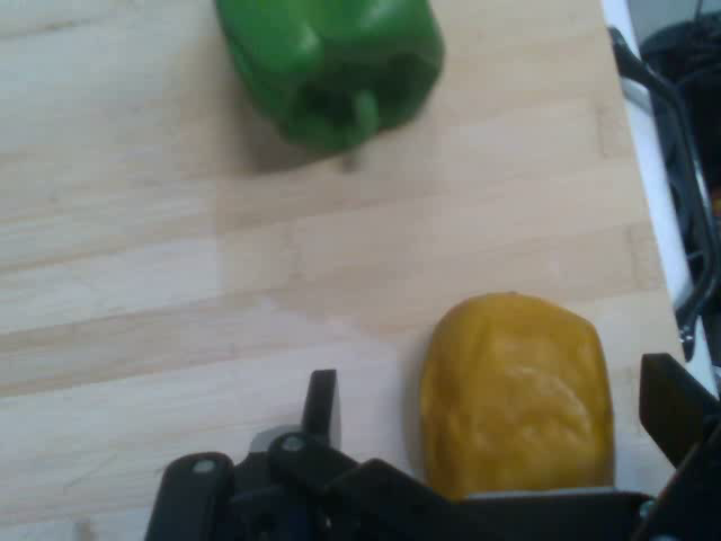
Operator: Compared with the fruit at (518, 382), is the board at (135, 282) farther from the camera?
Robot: yep
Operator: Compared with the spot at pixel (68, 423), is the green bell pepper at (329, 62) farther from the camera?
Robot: nope
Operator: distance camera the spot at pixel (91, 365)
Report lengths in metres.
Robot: 0.257 metres, roughly.
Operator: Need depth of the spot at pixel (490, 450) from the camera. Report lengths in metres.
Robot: Approximately 0.191 metres.
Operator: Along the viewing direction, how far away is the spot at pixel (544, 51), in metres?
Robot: It's 0.253 metres away.
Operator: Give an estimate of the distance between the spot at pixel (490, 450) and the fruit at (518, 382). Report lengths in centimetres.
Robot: Around 2.1 centimetres.
